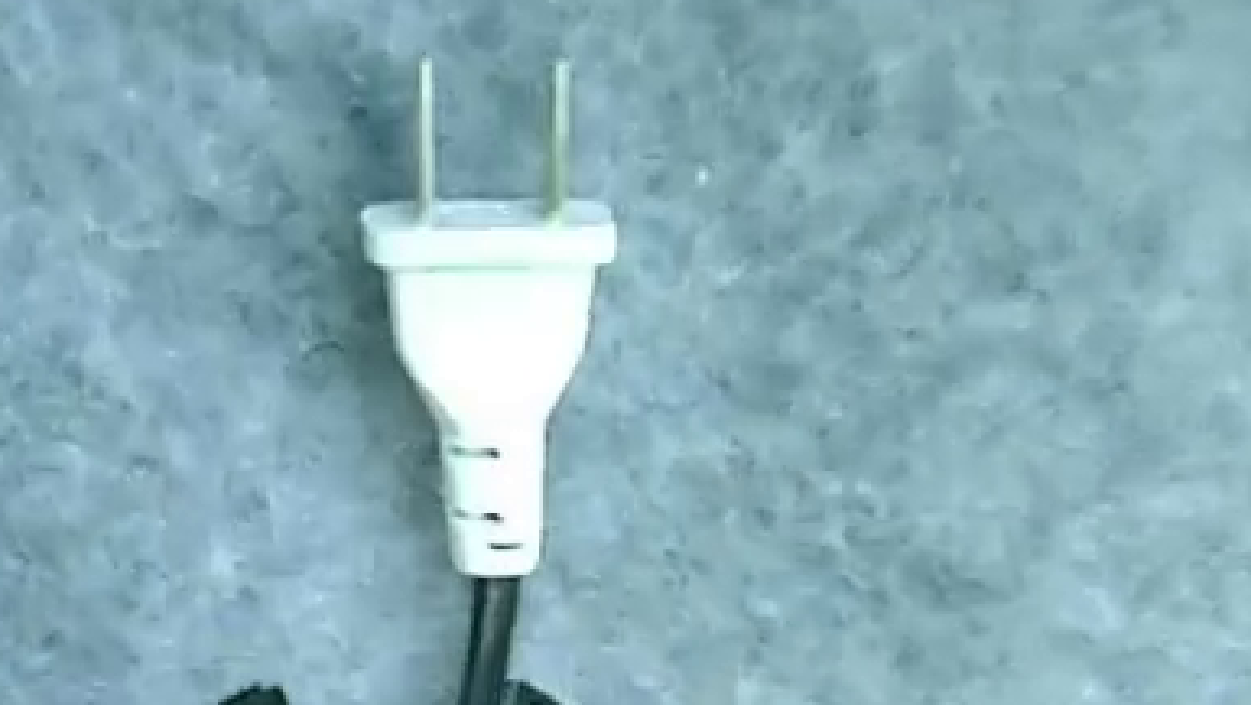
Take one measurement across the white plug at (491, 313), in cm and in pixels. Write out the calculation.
Actual size ~ 2.0 cm
Opposite edges: (397, 340), (594, 284)
Apparent size = sqrt((594 - 397)**2 + (340 - 284)**2) = 205 px
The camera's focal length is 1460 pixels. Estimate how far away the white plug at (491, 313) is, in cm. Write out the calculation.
Depth = focal length * actual size / apparent size = 1460 * 2.0 / 205 = 14.2 cm
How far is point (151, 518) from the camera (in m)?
0.162
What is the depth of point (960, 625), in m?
0.166
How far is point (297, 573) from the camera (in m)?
0.165
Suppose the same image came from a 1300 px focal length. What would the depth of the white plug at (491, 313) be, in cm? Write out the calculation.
Depth = focal length * actual size / apparent size = 1300 * 2.0 / 205 = 12.7 cm
